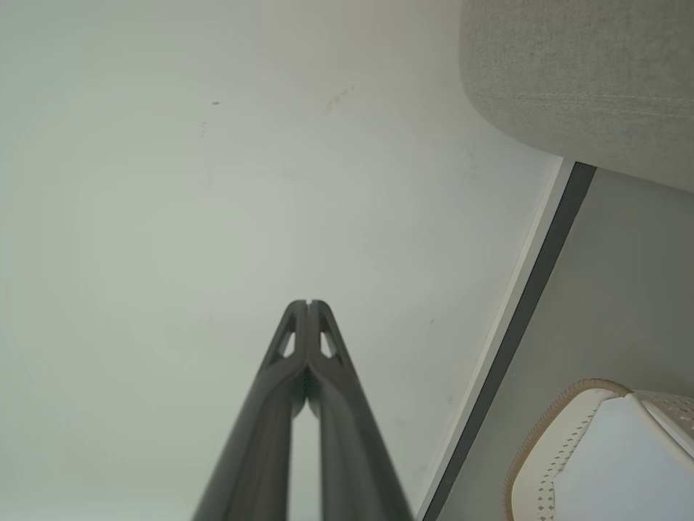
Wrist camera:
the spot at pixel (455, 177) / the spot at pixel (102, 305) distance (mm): 624
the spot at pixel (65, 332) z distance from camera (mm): 569
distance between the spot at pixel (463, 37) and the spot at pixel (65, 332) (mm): 734
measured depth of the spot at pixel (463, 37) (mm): 368
